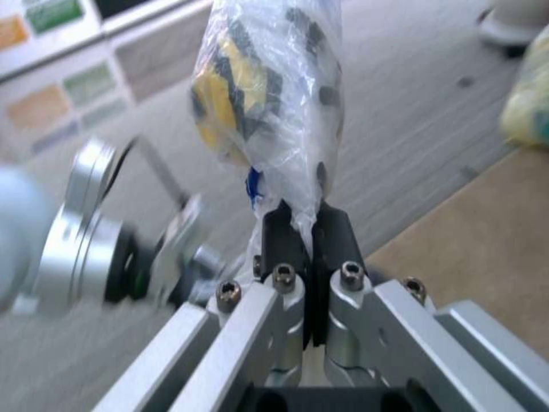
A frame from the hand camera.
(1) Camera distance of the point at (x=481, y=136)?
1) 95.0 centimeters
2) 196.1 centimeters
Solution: 1) 95.0 centimeters
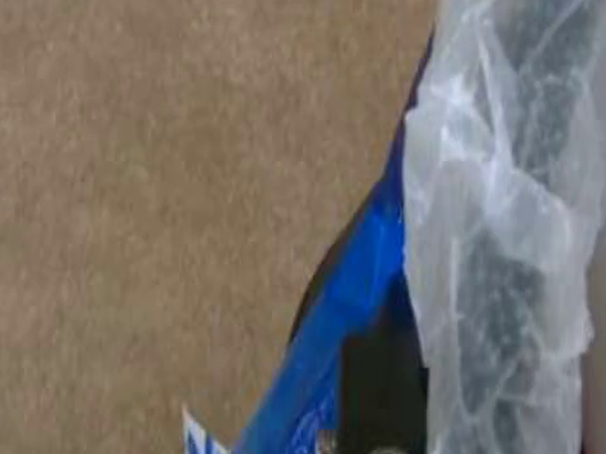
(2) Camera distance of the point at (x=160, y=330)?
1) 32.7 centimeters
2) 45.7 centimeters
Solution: 2) 45.7 centimeters
